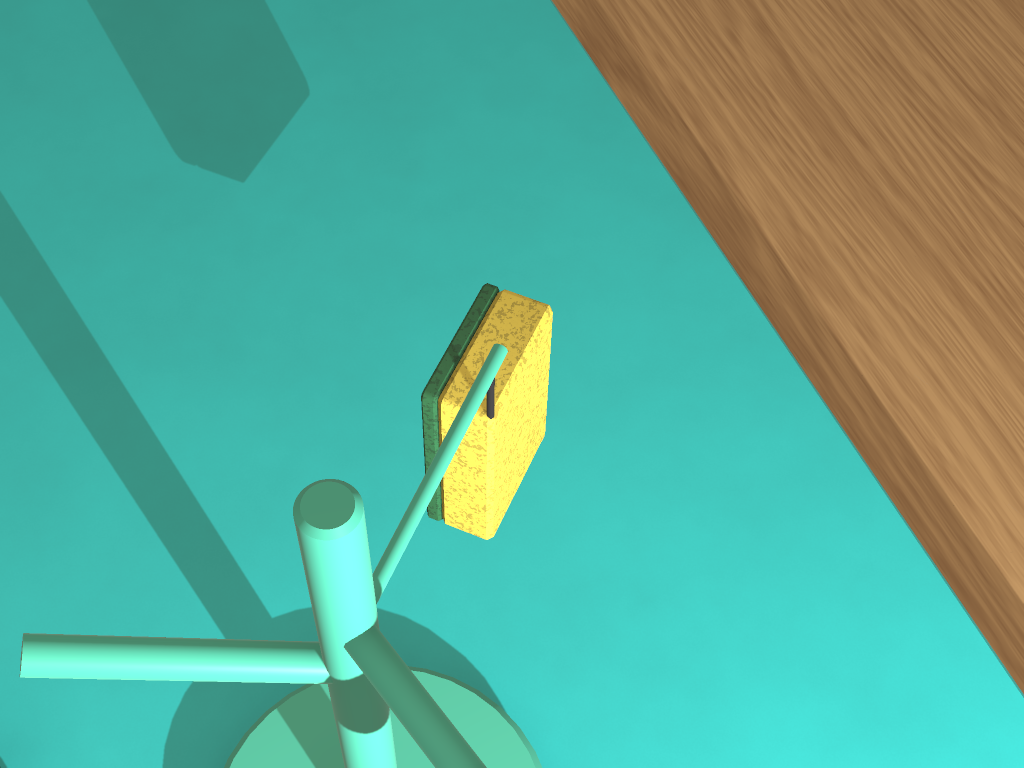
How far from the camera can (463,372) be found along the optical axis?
543 mm

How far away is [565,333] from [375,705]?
0.297 meters

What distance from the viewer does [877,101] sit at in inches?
66.23

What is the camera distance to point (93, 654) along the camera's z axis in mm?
445

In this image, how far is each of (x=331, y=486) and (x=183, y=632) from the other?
283 millimetres

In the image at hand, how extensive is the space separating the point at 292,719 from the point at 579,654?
0.122m

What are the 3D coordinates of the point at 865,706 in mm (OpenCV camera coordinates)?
(145, 133, 641)

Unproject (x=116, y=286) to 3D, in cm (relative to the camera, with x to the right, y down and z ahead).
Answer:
(-19.2, -4.7, 75.8)

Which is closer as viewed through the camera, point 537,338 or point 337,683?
point 337,683

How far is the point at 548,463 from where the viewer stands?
0.704 m

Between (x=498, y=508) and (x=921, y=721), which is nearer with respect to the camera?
(x=498, y=508)

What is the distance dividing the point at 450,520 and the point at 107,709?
0.166 m

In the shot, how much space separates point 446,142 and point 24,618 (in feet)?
1.061

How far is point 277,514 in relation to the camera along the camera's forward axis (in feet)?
2.255

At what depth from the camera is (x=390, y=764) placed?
20.97 inches

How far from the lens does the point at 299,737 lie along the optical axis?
61.5 centimetres

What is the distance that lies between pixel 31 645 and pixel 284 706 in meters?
0.194

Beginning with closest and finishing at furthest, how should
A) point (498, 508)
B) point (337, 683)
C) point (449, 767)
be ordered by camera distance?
point (449, 767)
point (337, 683)
point (498, 508)

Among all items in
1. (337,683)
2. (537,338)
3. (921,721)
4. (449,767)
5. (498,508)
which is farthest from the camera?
(921,721)

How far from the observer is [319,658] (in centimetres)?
46.6

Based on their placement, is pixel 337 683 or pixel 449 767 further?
pixel 337 683

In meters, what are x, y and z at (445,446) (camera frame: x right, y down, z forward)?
(-0.021, 0.020, 0.491)

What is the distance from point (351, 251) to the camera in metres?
0.772
